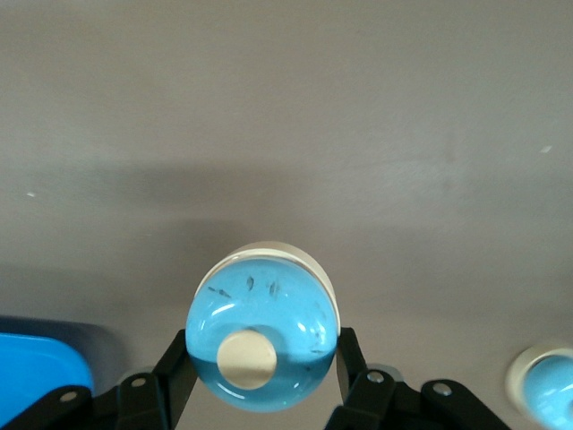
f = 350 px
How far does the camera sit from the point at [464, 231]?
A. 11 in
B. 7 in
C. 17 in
A
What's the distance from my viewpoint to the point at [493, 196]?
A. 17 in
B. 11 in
B
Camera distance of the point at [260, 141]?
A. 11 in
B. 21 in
A
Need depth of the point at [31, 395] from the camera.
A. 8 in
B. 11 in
B
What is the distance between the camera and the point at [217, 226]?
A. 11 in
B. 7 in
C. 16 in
A
